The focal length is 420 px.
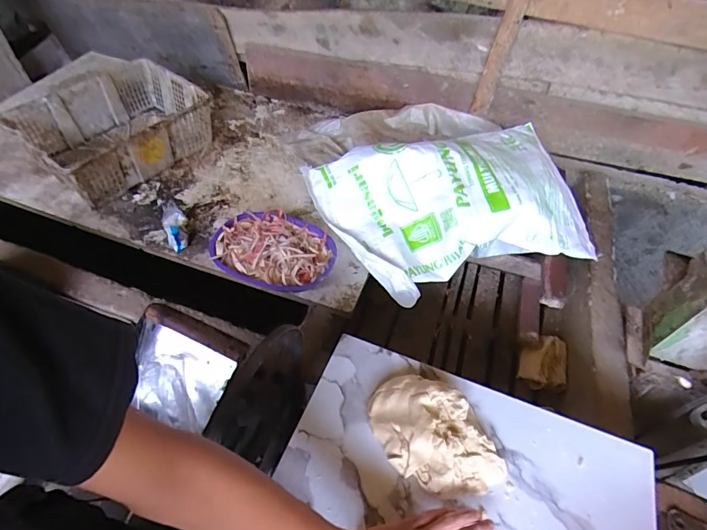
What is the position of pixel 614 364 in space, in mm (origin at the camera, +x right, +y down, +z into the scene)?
(571, 217, 910)

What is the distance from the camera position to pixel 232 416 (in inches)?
21.51

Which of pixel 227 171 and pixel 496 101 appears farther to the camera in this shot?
pixel 496 101

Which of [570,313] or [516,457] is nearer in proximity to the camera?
[516,457]

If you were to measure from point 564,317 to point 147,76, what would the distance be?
1394mm

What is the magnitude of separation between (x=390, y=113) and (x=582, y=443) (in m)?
1.10

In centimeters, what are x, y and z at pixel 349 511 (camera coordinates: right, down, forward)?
(-0.6, 32.3, 54.5)

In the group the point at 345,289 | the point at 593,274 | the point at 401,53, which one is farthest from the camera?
the point at 401,53

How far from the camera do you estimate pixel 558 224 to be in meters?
1.02

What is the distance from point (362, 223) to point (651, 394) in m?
0.76

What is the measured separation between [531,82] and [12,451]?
4.850ft

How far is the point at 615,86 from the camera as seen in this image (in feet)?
4.15

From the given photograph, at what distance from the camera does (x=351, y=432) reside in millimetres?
602

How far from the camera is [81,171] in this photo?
41.19 inches

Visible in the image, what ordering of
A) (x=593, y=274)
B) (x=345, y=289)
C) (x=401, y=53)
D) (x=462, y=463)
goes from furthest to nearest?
(x=401, y=53) > (x=593, y=274) > (x=345, y=289) > (x=462, y=463)

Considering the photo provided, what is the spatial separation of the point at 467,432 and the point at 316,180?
0.69 m

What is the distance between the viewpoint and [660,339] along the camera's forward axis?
0.86 metres

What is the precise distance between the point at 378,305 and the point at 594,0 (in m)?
1.02

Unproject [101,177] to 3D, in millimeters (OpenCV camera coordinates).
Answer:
(-645, -224, 1067)

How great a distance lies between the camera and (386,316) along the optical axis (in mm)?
1134

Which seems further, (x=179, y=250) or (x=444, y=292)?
(x=444, y=292)

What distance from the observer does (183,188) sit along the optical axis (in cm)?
115.4

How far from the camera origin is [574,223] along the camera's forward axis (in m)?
1.07
